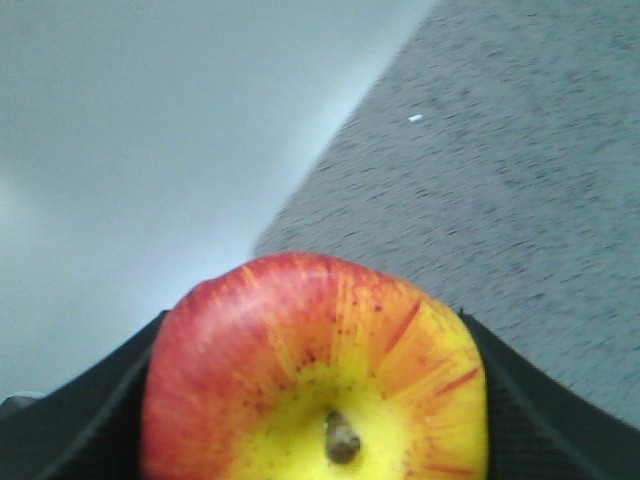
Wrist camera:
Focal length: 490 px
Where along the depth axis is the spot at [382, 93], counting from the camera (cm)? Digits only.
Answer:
32.8
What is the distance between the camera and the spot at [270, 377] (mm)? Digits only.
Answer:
85
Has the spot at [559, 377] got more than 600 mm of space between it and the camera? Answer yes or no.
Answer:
no
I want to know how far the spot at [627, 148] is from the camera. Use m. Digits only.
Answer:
0.318
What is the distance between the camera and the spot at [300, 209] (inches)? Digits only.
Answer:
11.4
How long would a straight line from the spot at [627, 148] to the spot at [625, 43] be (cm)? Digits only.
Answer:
9.4
